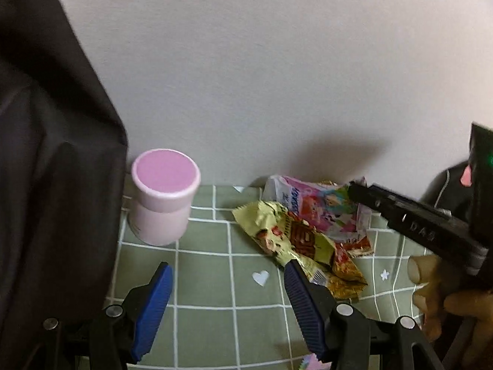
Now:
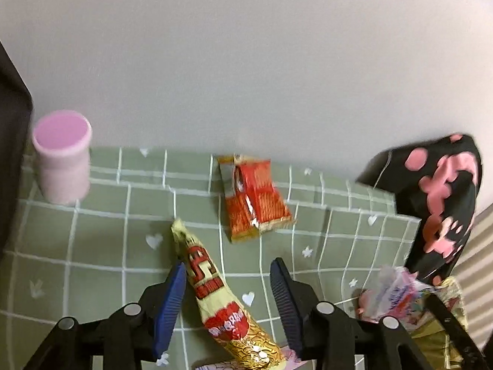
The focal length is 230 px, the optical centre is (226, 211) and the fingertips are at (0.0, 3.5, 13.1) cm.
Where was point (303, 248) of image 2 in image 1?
[381, 271]
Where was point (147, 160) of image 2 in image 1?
[242, 196]
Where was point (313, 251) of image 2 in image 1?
[389, 274]
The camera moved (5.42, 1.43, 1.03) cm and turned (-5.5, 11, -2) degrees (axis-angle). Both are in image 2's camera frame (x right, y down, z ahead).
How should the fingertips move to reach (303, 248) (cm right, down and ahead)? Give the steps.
Same point in image 1: (381, 271)
Lens distortion: too large to triangulate
Depth by eye ≈ 27.6 cm
Right of the camera ≈ 9.7 cm
Down from the camera ≈ 4.6 cm
Offset = (right, down, depth) − fingertips = (9.7, 4.6, 27.6) − (0.0, 3.5, 13.1) = (9.7, 1.1, 14.5) cm
Would the fingertips close on that exact spot? no
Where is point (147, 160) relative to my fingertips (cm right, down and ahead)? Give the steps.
Same point in image 1: (242, 196)
Lens distortion: too large to triangulate
Depth by eye ≈ 22.6 cm
Right of the camera ≈ -8.3 cm
Down from the camera ≈ -5.3 cm
Offset = (right, down, depth) − fingertips = (-8.3, -5.3, 22.6) − (0.0, 3.5, 13.1) = (-8.3, -8.8, 9.5) cm
Would the fingertips close on that exact spot? no
